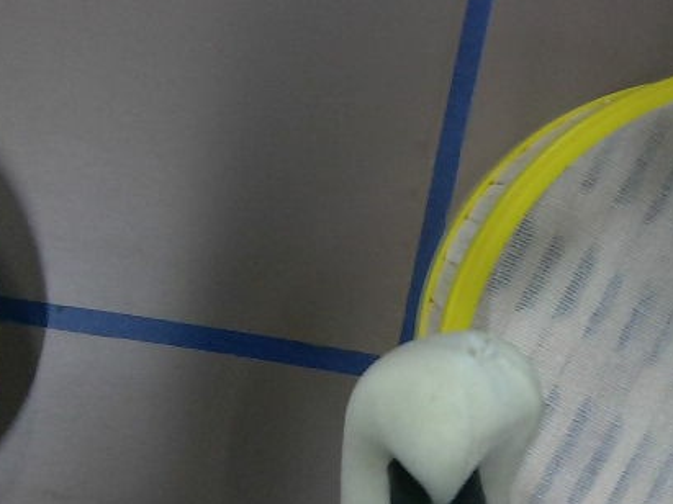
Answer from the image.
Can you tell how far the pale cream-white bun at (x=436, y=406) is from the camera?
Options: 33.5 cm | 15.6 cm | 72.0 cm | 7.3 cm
15.6 cm
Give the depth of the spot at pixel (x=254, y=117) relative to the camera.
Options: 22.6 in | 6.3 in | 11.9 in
11.9 in
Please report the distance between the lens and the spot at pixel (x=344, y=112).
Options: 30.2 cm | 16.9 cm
30.2 cm
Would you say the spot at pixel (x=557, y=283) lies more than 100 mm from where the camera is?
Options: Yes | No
Yes
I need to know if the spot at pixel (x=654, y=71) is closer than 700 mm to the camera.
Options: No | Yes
Yes
